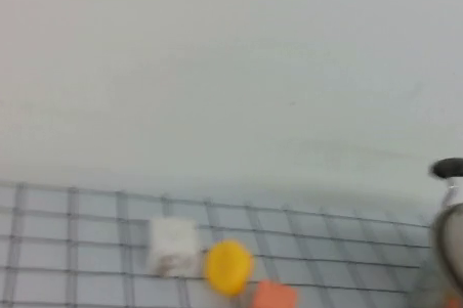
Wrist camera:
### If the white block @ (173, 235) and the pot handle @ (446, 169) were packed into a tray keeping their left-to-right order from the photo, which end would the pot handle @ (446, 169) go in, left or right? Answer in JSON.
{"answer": "right"}

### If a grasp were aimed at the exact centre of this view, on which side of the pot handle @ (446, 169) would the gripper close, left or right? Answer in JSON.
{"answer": "left"}

